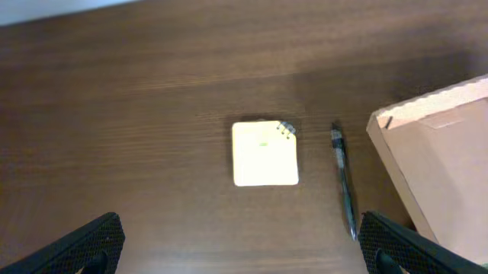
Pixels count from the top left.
Left or right of the gripper: the lid at (441, 152)?
=> right
How much distance separates the camera from the pen at (345, 183) in m?
=> 0.312
Tell me how much farther the gripper must advance to line up with the lid at (441, 152). Report lengths in m.
=> 0.132
Side offset from my fingertips to the pen at (345, 183) in m? Positive means left.
=> -0.127
